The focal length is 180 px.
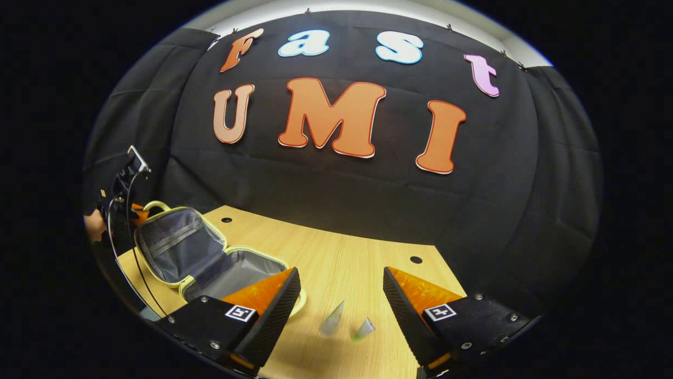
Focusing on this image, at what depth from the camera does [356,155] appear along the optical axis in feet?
2.01

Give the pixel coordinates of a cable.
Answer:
(141, 272)

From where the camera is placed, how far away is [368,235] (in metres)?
0.73

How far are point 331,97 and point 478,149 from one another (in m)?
0.59

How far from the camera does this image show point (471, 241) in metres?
0.66

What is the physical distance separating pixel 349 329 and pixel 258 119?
80.1 centimetres

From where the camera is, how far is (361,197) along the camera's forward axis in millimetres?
673

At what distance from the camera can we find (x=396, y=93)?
51.8cm

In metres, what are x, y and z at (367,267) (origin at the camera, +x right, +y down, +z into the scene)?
(0.107, 0.302, 0.562)

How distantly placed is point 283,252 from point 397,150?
0.56m

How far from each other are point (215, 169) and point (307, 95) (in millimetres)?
551

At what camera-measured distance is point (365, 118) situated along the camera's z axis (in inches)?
22.19

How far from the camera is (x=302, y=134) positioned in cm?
60.8

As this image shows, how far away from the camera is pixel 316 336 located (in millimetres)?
259

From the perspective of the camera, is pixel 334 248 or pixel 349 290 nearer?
pixel 349 290

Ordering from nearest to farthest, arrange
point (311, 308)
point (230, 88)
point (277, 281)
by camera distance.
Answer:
point (277, 281)
point (311, 308)
point (230, 88)

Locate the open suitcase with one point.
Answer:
(179, 242)

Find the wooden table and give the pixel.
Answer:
(343, 259)

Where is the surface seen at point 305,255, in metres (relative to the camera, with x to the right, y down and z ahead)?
(-0.107, 0.253, 0.570)

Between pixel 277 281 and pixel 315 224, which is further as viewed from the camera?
pixel 315 224
